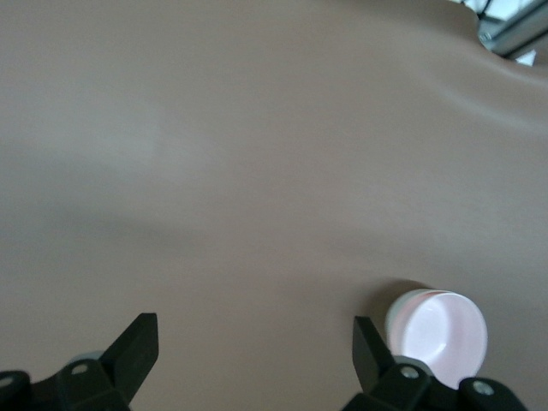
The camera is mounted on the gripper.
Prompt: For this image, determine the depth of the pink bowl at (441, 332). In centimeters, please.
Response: Roughly 43.8 cm.

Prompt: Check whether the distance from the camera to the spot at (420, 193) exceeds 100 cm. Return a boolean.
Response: False

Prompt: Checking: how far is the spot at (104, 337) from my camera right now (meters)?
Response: Roughly 0.453 m.

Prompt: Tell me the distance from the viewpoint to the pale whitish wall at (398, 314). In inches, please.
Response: Roughly 16.4 in.

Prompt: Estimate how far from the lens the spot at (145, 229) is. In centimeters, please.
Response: Roughly 44.6 cm.

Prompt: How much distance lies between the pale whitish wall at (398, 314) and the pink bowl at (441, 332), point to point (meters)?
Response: Roughly 0.075 m.

